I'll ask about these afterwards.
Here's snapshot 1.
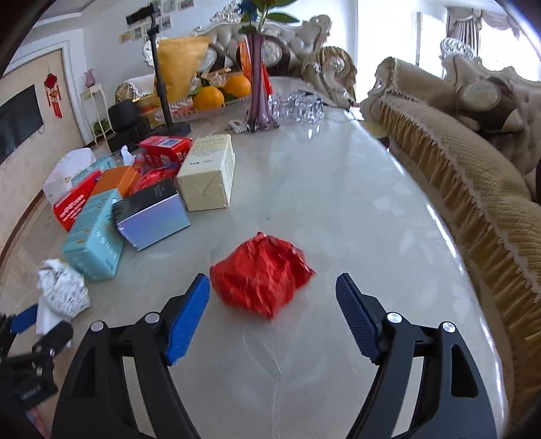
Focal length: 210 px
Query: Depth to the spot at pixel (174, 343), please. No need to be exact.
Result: 6 cm
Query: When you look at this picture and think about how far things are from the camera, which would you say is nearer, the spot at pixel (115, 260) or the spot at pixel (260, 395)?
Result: the spot at pixel (260, 395)
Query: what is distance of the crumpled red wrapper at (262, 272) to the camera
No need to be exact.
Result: 12 cm
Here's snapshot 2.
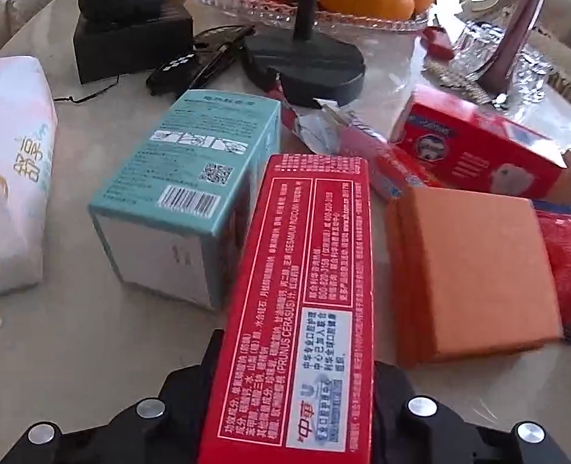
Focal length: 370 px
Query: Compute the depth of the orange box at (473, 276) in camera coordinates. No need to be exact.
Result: 12 cm
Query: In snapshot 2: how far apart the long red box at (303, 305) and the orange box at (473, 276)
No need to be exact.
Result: 7 cm
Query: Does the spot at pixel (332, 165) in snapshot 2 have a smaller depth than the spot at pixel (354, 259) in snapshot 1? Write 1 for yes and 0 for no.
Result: 1
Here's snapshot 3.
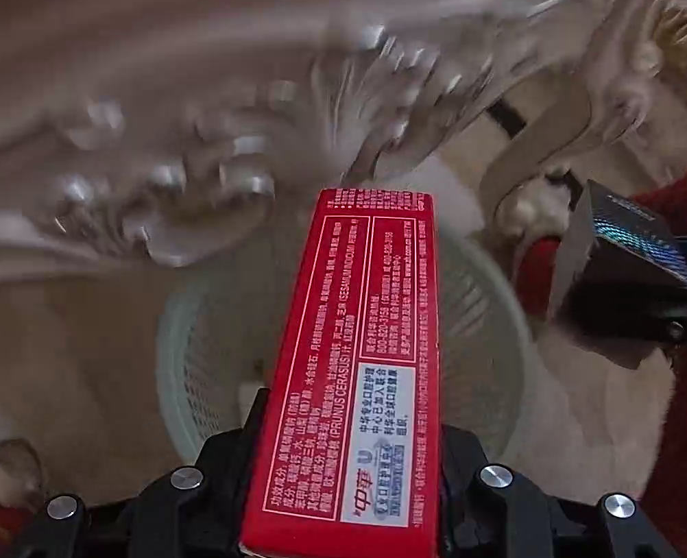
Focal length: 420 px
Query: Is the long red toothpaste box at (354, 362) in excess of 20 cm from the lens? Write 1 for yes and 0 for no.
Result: 0
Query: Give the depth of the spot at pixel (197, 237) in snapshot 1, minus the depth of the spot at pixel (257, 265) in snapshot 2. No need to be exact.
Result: 9 cm
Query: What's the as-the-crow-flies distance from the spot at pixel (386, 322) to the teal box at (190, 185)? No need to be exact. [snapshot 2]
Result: 9 cm
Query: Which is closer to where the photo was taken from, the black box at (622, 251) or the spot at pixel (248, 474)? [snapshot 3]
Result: the spot at pixel (248, 474)
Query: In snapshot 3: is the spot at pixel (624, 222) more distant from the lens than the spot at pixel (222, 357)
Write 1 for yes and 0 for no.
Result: 0
